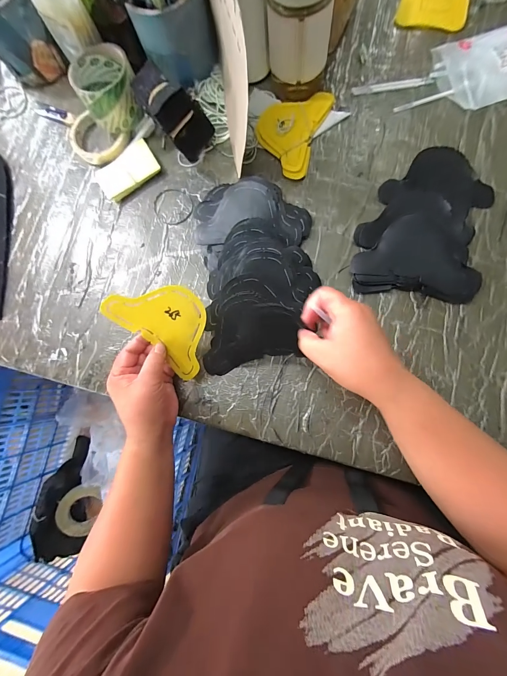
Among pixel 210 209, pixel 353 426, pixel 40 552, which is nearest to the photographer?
pixel 353 426

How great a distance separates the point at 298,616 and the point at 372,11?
0.747m

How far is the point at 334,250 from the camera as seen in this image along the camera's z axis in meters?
0.397

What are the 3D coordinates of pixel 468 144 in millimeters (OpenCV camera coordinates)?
(296, -267, 394)

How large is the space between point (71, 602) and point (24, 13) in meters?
0.746

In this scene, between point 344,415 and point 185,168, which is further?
point 185,168

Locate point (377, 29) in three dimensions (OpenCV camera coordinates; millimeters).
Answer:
(189, -470, 434)

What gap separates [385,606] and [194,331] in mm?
294

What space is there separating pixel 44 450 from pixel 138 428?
0.669 metres

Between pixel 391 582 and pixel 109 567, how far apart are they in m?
0.270

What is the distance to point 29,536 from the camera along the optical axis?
0.773 metres

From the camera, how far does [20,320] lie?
0.431 meters

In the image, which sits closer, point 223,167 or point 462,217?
point 462,217

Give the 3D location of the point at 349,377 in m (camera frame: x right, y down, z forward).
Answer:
(0.088, 0.037, 0.262)

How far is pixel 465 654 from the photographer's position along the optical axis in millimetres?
165

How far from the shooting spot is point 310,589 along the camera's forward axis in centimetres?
20.1

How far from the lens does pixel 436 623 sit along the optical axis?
6.93 inches

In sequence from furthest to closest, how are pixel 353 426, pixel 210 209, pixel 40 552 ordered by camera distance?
1. pixel 40 552
2. pixel 210 209
3. pixel 353 426

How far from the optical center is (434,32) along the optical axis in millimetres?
427

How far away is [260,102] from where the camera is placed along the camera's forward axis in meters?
0.437

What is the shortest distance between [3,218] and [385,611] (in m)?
0.672

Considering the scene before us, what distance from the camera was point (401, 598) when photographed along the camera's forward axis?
0.646 feet

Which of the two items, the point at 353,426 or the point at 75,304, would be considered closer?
the point at 353,426
